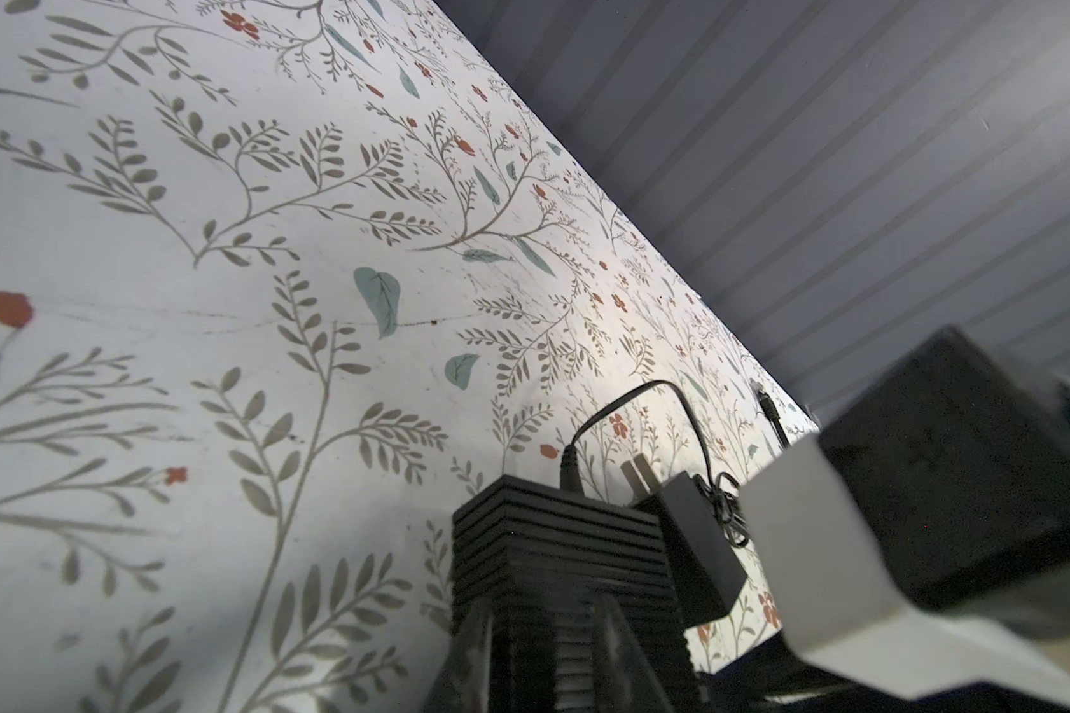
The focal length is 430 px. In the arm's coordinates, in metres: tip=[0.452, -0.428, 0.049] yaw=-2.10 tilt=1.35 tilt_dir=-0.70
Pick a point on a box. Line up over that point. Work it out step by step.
Box: at (553, 546)
Spot straight below the gripper: (529, 631)
Offset right in the picture ≈ 0.006 m
Offset up in the picture ≈ 0.020 m
Picture right, in the arm's axes = (cos(yaw), sin(yaw)) = (cos(-2.10), sin(-2.10)) = (-0.505, -0.863)
Picture up, in the arm's axes = (-sin(yaw), cos(yaw)) = (0.863, -0.505)
Move = offset right · picture right + offset up · picture up = 0.006 · (-0.505, -0.863) + 0.020 · (0.863, -0.505) = (0.014, -0.015) m
New position = tip + move = (0.452, -0.428) + (0.014, -0.015) = (0.466, -0.443) m
Distance to move = √(0.014² + (-0.015)²) = 0.021 m
Lined up already (within 0.02 m)? 0.021 ≥ 0.02, so no
